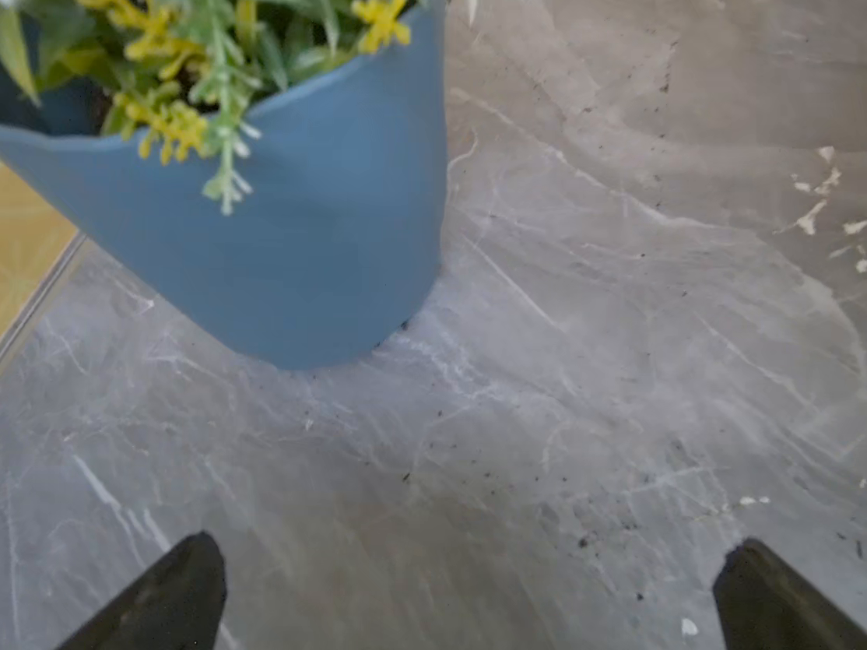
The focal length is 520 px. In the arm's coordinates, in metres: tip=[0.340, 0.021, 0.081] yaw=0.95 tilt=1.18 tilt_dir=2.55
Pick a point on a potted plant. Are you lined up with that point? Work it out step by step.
Potted plant: pixel (232, 173)
Where the gripper would land if it went straight down: (478, 634)
Gap right in the picture ≈ -0.042 m
Gap up in the picture ≈ 0.059 m
Picture right, in the arm's axes = (cos(yaw), sin(yaw)) = (cos(0.95), sin(0.95)) = (0.582, 0.813)
Picture up, in the arm's axes = (-sin(yaw), cos(yaw)) = (-0.813, 0.582)
Move = gap right × picture right + gap up × picture up = -0.042 × (0.582, 0.813) + 0.059 × (-0.813, 0.582) = (-0.072, 0.000) m
Target = tip + move = (0.340, 0.021) + (-0.072, 0.000) = (0.268, 0.021) m
Length of the move = √((-0.072)² + 0.000²) = 0.072 m
Lined up (within 0.02 m)? 0.072 ≥ 0.02, so no
